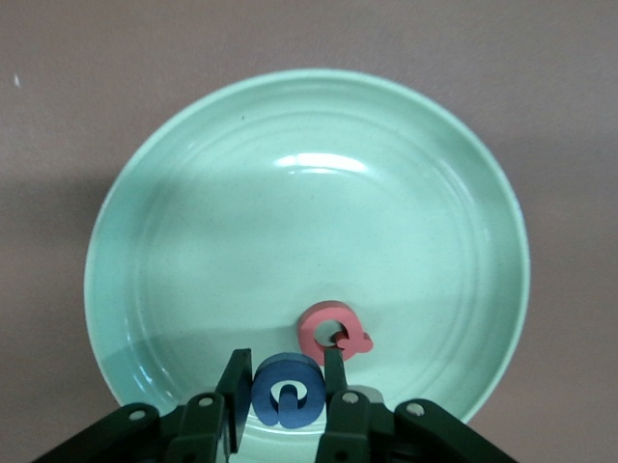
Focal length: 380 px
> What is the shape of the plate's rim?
Round, approximately circular.
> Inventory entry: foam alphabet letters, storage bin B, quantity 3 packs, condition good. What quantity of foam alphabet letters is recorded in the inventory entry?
3 packs
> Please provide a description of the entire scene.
A pale green plate is seen from above on a plain, brownish-grey surface. A black gripper holds a blue, letter-shaped piece near the lower edge of the plate, and a pinkish-red, letter-shaped piece is just beyond it. A bright reflection of light is visible on the upper part of the plate.
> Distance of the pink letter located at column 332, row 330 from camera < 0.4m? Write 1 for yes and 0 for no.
1
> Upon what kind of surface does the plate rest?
The plate rests on a plain, brownish-grey surface.
